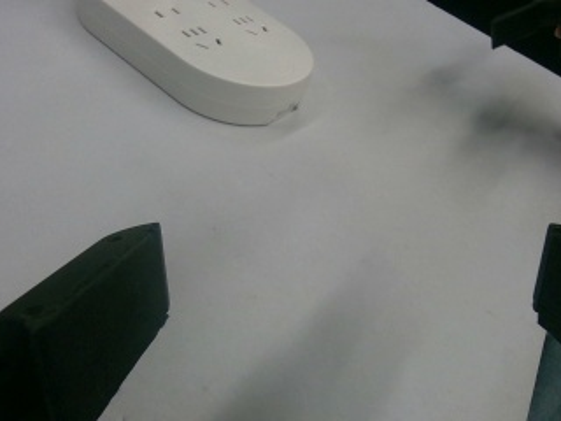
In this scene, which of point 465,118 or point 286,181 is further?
point 465,118

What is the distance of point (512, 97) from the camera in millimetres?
385

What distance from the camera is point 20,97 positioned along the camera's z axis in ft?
0.70

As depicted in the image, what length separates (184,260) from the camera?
0.17 metres

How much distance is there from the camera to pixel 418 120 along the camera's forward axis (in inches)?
12.00

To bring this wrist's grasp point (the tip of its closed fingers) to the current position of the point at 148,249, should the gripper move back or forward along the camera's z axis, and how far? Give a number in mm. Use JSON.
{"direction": "back", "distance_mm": 32}

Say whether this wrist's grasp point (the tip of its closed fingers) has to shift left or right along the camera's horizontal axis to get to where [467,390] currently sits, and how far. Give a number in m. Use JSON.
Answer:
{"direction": "right", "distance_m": 0.065}

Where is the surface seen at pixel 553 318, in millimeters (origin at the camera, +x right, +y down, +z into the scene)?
(59, 24, 77)

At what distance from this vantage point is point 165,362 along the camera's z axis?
0.15m

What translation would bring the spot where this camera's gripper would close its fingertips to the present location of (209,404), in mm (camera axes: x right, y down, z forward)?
(-46, 63, 28)

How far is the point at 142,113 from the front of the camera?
228 millimetres

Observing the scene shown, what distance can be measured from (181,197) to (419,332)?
13.5cm

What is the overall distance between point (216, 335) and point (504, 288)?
16.5cm

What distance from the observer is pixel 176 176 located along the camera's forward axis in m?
0.20

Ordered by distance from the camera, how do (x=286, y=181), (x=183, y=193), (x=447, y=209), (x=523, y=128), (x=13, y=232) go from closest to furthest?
(x=13, y=232), (x=183, y=193), (x=286, y=181), (x=447, y=209), (x=523, y=128)

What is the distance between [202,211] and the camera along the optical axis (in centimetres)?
19.4

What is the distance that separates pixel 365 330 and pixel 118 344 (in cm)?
12.7

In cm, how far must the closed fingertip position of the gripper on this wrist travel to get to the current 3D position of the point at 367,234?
10.3

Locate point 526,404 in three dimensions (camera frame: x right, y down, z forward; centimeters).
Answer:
(11.5, 9.1, 16.6)

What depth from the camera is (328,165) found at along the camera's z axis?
0.786 feet

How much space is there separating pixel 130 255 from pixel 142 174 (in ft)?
0.44

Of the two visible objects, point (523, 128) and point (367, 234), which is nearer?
point (367, 234)

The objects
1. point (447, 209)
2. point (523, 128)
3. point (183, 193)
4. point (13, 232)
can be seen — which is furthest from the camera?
point (523, 128)

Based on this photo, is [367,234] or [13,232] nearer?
[13,232]

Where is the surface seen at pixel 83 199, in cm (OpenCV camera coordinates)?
(-9.0, -0.5, 18.2)

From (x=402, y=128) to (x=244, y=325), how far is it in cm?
20.2

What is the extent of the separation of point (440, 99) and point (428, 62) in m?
0.07
